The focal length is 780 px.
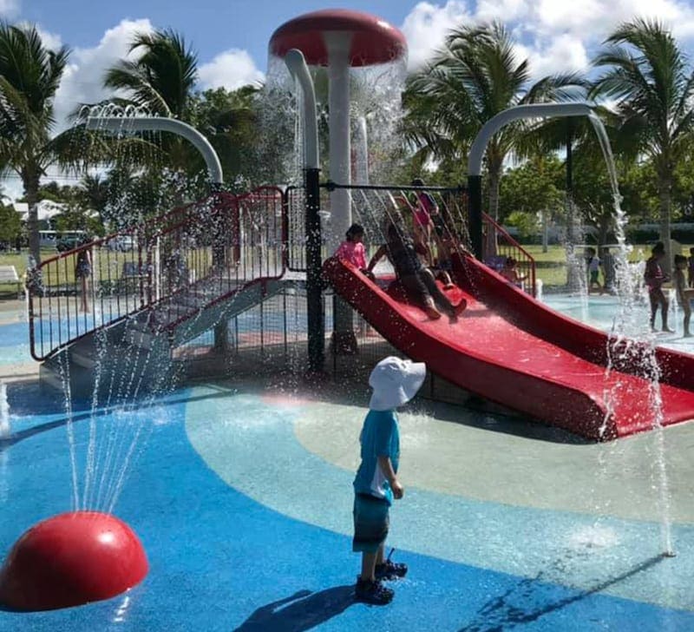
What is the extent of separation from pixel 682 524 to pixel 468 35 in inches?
754

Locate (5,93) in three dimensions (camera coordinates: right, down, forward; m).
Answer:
(-8.40, -5.47, 19.17)

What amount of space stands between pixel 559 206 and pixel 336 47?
39661 millimetres

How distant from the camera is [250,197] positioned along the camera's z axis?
33.4 ft

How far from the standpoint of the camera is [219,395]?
927 centimetres

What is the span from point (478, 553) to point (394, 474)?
1.10 meters

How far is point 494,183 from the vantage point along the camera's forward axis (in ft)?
76.3

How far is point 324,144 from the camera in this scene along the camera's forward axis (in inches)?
968

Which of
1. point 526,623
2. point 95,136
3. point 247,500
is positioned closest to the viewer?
point 526,623

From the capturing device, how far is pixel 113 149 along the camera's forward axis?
2023 centimetres

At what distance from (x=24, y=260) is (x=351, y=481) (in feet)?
146

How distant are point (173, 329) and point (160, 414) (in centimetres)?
135

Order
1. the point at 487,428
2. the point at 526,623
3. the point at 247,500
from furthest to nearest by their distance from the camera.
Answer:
the point at 487,428 > the point at 247,500 > the point at 526,623

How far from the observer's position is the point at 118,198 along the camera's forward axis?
40.0 m

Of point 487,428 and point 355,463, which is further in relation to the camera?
point 487,428

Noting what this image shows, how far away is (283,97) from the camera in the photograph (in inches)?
591

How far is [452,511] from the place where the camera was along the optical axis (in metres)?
5.28

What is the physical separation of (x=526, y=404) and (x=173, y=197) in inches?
917

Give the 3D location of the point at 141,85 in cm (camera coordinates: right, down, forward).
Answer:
(-589, -661, 2236)

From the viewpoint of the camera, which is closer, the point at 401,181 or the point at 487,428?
the point at 487,428

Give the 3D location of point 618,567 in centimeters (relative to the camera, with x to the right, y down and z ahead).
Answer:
(151, 139, 432)

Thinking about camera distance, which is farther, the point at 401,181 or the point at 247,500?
the point at 401,181

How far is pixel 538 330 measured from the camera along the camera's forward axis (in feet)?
31.4
